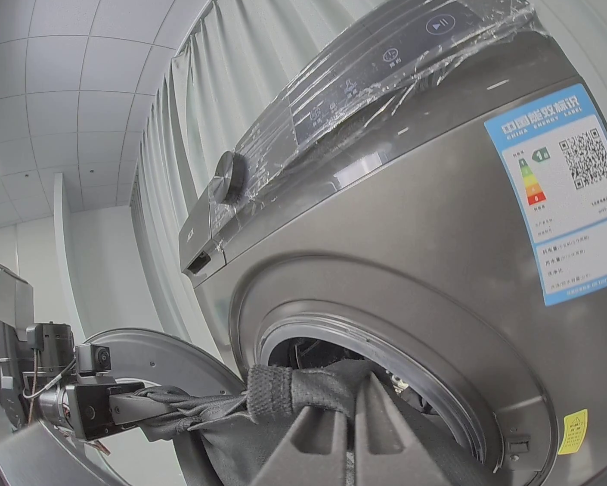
Prompt: Estimate how far the spot at pixel (401, 223) lies from the spot at pixel (467, 274) in the physical scene. Answer in a sentence.
Response: A string stretched from the spot at pixel (467, 274) to the spot at pixel (401, 223) would measure 2.1 inches.

Prompt: How far does the spot at pixel (201, 76) lie from the point of view of this shot? Answer in a sentence.
Response: Measured from the camera, the spot at pixel (201, 76) is 52.2 inches away.

Prompt: Is the spot at pixel (401, 223) nearer than 3.4 inches to the camera or not?
Response: no

Prompt: Find the distance between the spot at pixel (467, 274) and the camera. Answer in a sentence.
Response: From the viewpoint of this photo, the spot at pixel (467, 274) is 4.2 inches away.

Prompt: Of the spot at pixel (460, 244) and the spot at pixel (428, 301), which lies nearer to the camera? Answer in a sentence.
Response: In the comparison between the spot at pixel (460, 244) and the spot at pixel (428, 301), the closer to the camera is the spot at pixel (460, 244).

